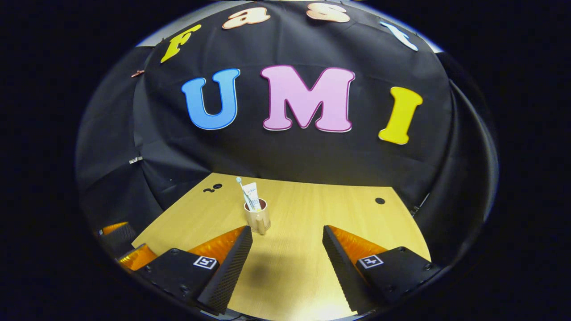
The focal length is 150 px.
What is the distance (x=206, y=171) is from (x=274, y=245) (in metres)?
0.682

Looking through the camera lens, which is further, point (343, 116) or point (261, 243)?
point (343, 116)

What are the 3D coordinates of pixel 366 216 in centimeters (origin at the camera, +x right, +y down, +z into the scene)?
(32.6, 24.1, 48.9)

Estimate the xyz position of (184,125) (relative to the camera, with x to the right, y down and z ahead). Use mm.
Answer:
(-540, -234, 601)

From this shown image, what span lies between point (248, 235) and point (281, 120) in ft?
1.657

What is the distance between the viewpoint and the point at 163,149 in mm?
644

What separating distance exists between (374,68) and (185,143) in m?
1.028

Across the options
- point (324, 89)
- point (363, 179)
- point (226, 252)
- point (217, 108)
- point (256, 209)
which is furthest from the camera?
point (363, 179)

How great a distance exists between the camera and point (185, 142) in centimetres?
67.2

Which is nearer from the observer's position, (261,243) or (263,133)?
(261,243)

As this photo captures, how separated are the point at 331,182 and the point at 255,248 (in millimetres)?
505

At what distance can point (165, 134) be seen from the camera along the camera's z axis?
0.632 m

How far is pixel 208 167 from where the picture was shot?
780 millimetres

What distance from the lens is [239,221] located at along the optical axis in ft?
1.625

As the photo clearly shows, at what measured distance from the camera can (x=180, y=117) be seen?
567 mm

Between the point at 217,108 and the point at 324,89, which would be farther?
the point at 217,108

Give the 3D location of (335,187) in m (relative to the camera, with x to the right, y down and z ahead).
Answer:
(0.254, 0.133, 0.708)

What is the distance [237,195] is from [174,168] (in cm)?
49.9

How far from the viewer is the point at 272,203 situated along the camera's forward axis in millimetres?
608

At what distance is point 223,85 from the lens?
46.9 cm

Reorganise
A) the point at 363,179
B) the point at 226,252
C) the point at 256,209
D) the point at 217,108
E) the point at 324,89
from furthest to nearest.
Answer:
the point at 363,179, the point at 217,108, the point at 324,89, the point at 256,209, the point at 226,252

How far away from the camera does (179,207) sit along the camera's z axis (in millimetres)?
531

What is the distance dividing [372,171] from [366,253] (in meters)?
0.661
